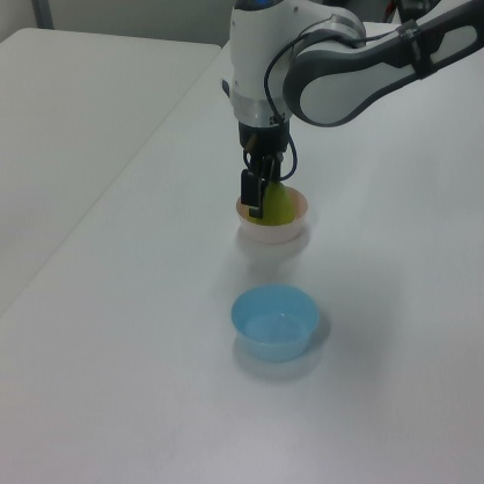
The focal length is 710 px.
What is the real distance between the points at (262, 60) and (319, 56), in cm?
9.7
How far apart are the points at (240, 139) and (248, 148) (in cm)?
2.0
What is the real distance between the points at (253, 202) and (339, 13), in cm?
29.3
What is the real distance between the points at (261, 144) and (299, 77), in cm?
18.4
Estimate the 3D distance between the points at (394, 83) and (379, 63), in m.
0.034
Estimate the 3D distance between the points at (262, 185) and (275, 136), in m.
0.088
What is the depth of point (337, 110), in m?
0.830
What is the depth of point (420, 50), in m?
0.789
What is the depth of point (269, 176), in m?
1.038
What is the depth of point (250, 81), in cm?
92.7
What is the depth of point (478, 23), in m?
0.771
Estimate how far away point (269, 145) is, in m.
0.996
